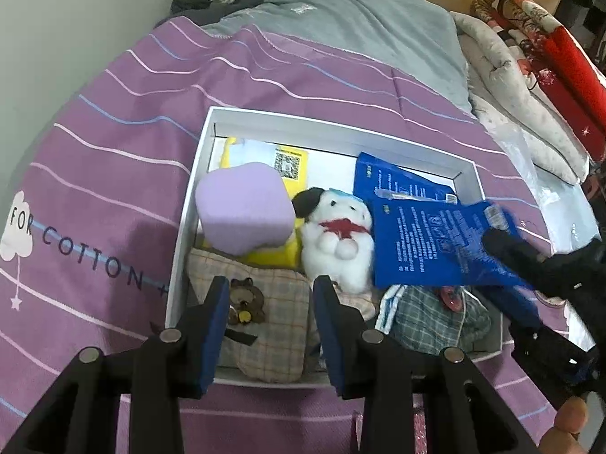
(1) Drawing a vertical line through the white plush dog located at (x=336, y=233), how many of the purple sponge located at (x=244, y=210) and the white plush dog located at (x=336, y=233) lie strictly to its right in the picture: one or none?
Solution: none
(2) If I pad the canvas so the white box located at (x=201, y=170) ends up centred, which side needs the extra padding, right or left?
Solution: left
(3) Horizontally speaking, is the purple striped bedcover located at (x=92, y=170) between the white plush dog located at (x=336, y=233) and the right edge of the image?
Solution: no
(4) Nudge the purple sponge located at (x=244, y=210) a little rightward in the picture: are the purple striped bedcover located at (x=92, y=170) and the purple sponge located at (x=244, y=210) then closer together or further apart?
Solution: further apart
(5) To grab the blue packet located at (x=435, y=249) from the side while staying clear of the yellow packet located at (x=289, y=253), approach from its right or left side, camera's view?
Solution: right
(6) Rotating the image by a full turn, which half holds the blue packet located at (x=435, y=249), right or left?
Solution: right
